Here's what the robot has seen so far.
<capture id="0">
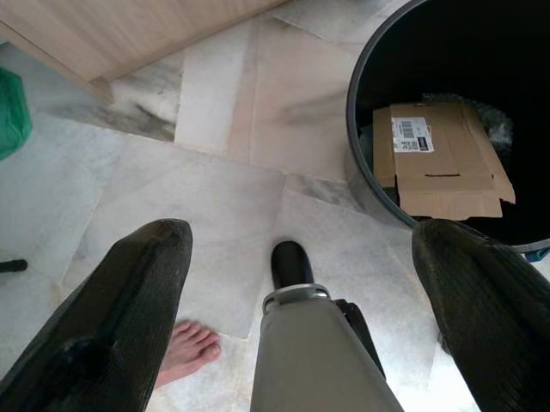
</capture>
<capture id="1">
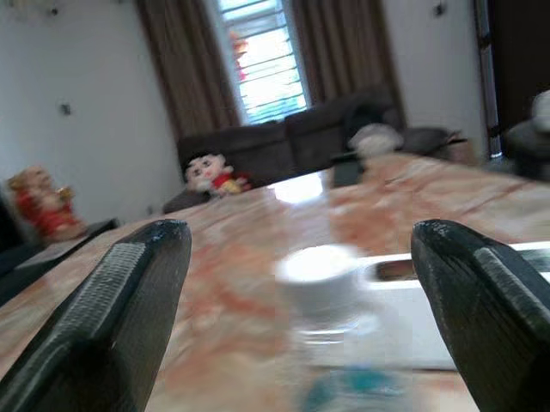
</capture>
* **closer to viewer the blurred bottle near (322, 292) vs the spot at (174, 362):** the blurred bottle near (322, 292)
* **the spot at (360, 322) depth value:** 5.1 inches
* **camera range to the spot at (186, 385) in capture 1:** 11.1 inches
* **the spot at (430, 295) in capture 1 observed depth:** 3.8 inches
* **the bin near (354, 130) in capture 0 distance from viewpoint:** 14.4 inches
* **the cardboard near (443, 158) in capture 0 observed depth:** 17.5 inches
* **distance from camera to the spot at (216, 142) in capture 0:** 26.3 inches
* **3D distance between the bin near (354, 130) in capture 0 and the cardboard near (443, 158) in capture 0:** 6.0 inches
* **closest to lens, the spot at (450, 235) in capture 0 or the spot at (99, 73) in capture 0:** the spot at (450, 235) in capture 0
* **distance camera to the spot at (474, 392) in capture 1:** 3.0 inches
